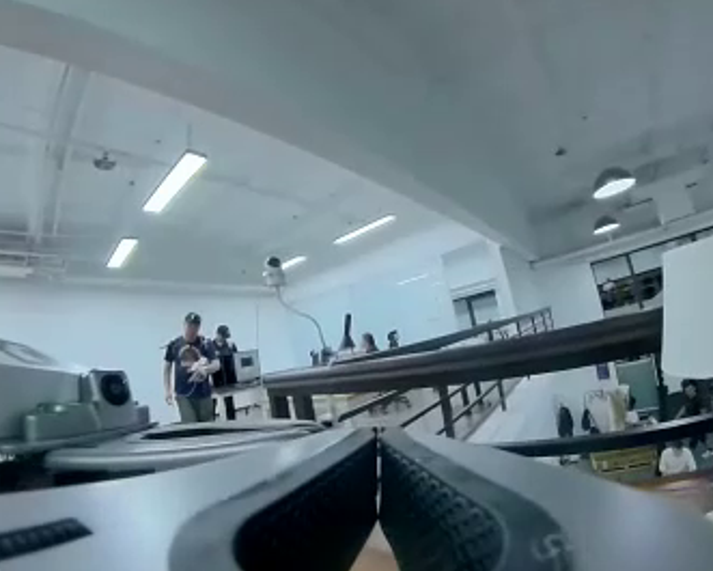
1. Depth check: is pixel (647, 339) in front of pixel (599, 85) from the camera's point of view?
Yes
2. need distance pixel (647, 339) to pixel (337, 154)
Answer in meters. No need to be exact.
1.9 m
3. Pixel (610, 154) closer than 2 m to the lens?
No
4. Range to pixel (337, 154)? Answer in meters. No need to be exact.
2.0 m
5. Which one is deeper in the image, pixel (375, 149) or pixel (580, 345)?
Pixel (375, 149)
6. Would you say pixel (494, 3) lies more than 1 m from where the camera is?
Yes
